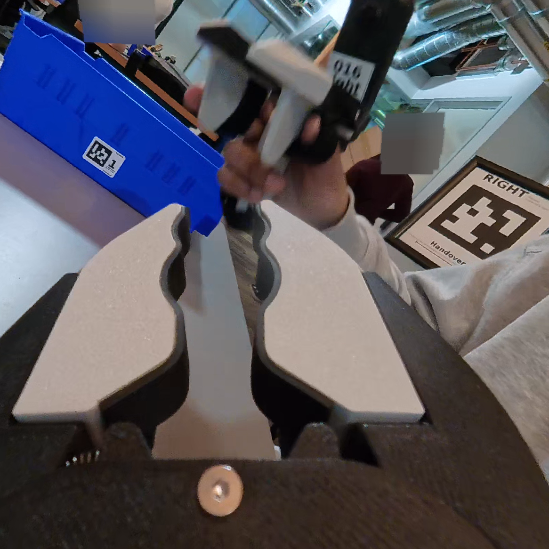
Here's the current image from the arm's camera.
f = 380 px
Taking depth into account, the spot at pixel (408, 221) and the spot at pixel (359, 125) are 71 cm apart.
The spot at pixel (522, 203) has a depth from the camera of 89 cm.
The actual distance between the spot at pixel (247, 208) and the spot at pixel (340, 366) is close to 23 cm.
Relative to the camera, the spot at pixel (33, 132) sits at a depth of 37 cm.
